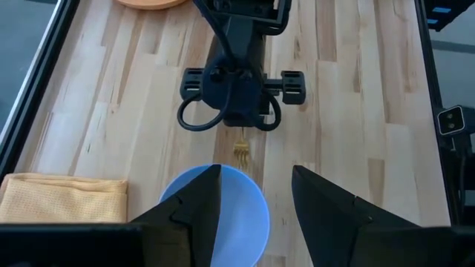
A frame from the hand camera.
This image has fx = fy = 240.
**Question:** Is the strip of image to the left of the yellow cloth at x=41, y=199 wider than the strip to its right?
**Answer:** no

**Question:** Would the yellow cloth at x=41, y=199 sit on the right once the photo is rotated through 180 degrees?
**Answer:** yes

